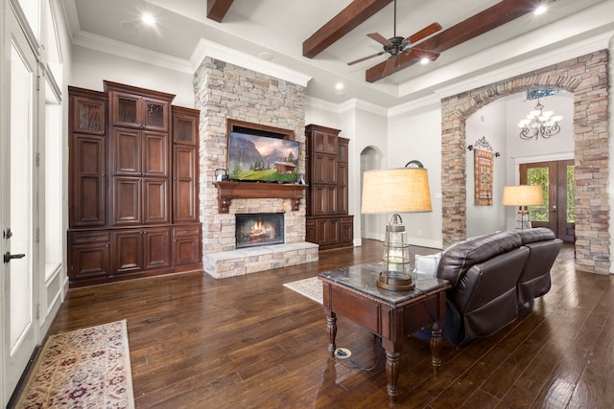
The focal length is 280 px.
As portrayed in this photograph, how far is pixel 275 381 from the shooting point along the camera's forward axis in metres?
1.90

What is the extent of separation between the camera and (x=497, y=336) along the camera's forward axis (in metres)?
2.49

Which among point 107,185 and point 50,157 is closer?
point 50,157

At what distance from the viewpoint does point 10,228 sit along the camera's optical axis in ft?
5.70

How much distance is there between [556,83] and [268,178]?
18.2ft

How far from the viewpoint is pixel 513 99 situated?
8336mm

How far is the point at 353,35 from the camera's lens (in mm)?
5039

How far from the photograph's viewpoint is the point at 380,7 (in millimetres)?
3912

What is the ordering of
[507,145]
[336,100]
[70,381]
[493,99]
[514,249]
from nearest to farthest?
[70,381] → [514,249] → [493,99] → [336,100] → [507,145]

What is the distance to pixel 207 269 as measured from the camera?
467cm

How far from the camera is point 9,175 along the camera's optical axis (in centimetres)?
167

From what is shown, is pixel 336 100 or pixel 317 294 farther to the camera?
pixel 336 100

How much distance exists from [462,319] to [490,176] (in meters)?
7.01

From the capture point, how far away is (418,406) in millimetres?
1647

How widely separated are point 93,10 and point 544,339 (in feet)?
21.3

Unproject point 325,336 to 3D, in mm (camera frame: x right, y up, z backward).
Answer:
(170, -1206, -2523)

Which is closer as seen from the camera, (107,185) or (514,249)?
(514,249)

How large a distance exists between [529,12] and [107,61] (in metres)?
6.72

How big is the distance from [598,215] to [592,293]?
1.82 metres

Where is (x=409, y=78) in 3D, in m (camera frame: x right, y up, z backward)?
(2.48, 3.08, -6.73)

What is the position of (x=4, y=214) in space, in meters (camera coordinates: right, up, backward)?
(-1.76, -0.06, -1.61)

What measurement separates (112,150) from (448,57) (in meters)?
6.51

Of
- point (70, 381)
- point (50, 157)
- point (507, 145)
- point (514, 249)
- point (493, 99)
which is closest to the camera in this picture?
point (70, 381)
